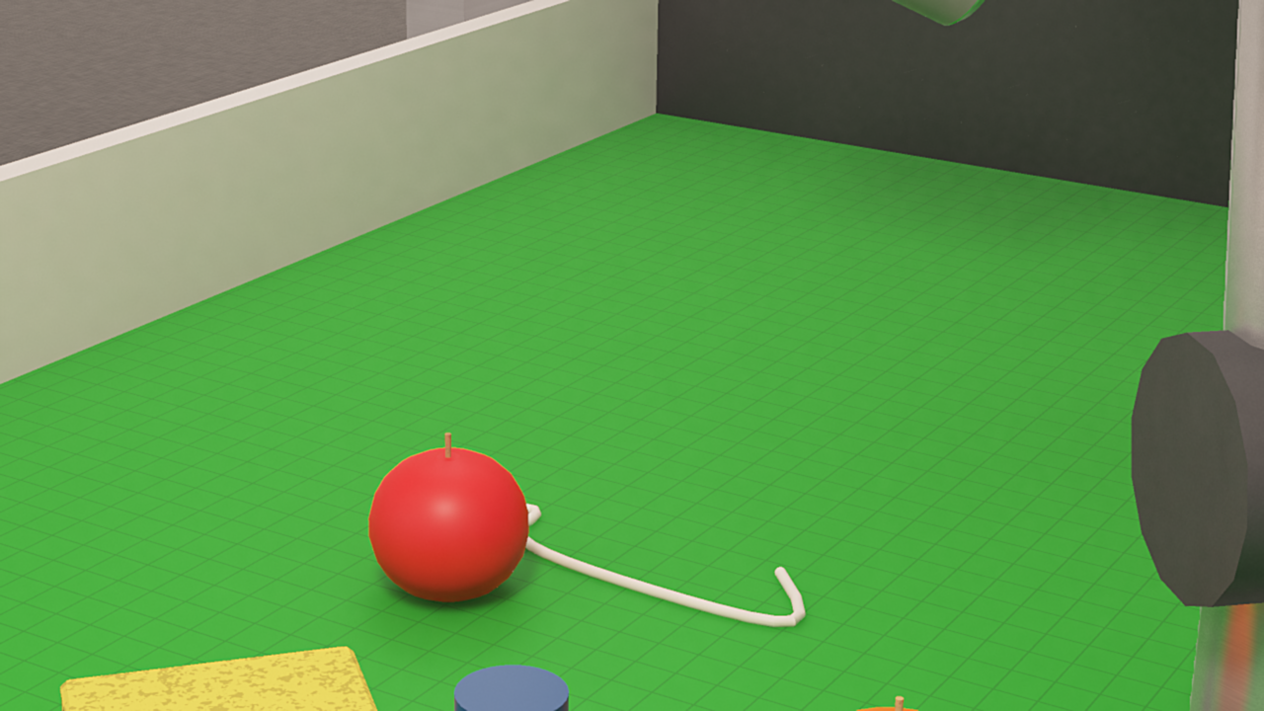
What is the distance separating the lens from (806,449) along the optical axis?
3.799 feet

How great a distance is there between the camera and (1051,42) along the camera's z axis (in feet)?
5.21

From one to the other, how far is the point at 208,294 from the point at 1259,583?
0.78 m

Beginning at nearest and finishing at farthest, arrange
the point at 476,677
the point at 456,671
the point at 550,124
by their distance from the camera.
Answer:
the point at 476,677, the point at 456,671, the point at 550,124

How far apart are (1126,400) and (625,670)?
1.310 ft

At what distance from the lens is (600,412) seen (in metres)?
1.20

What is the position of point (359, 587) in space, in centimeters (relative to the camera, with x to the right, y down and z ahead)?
(-11.6, 9.9, 100.7)

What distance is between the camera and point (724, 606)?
0.98 metres

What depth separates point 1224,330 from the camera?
73.4 cm

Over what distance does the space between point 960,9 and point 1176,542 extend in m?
0.46

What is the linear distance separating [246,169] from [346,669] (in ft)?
1.87

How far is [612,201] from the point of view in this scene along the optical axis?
1549 mm

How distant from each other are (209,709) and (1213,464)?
0.35 m

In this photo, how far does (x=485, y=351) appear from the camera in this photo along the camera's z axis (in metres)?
1.28

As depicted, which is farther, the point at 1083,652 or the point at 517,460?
the point at 517,460

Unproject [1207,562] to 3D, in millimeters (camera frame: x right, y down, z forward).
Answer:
(177, 64, 727)

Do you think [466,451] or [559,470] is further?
[559,470]

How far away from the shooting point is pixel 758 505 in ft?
3.59

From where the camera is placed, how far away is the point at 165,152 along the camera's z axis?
1.30m

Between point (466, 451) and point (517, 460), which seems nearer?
point (466, 451)

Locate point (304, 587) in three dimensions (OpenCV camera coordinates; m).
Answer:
(-0.140, 0.099, 1.007)

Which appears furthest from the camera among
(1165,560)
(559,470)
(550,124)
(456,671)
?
(550,124)

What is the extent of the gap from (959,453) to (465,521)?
11.81 inches
